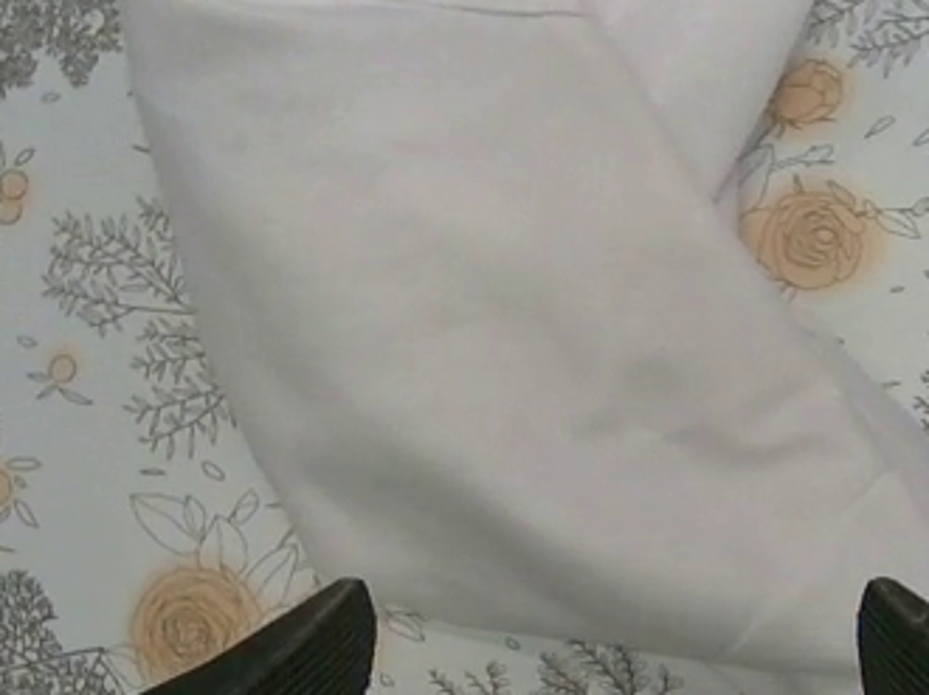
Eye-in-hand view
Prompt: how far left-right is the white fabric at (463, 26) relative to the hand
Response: Just about 3.7 cm left.

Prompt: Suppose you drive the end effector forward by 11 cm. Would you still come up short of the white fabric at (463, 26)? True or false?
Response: true

